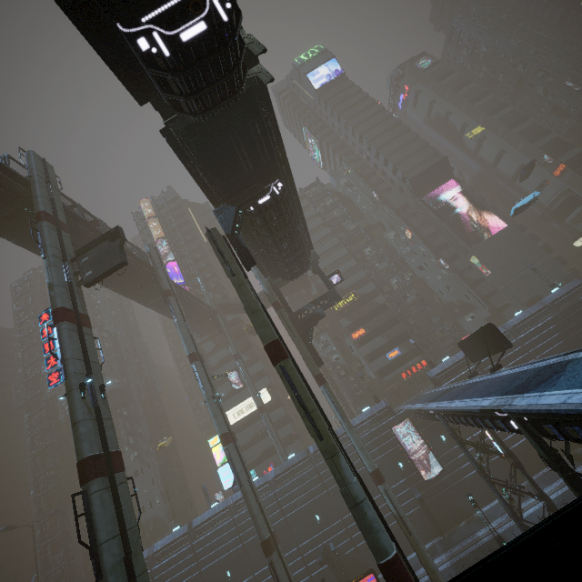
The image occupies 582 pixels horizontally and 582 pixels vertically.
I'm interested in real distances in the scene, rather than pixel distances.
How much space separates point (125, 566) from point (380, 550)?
11.0 metres

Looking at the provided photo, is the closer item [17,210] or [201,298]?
[17,210]

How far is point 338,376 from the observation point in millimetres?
50344

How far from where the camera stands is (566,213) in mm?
63906

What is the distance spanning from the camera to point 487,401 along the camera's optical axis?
530 inches

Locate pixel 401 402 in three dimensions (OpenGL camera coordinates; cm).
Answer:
(1828, -1843, -4816)

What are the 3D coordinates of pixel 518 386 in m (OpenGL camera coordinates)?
(9.88, -4.16, -12.62)

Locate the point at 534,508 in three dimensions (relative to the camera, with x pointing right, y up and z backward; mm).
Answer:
(22283, -19951, -26656)

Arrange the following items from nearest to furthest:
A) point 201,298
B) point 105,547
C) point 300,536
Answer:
point 105,547 → point 300,536 → point 201,298

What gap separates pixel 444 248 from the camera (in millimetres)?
58281

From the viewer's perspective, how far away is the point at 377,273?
190 feet

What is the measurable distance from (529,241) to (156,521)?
82.2 meters

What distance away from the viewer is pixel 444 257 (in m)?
57.1

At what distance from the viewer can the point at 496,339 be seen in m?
20.8

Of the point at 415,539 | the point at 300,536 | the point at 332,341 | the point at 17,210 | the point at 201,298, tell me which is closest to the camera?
the point at 415,539

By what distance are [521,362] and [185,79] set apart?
144ft

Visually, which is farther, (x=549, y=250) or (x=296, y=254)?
(x=549, y=250)

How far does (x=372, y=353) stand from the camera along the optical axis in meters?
49.4

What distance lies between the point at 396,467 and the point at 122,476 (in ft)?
102

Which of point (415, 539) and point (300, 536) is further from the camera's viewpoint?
point (300, 536)

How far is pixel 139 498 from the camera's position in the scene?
5284 cm

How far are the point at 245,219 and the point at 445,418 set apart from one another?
2172 cm

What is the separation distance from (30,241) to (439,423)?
4754 cm
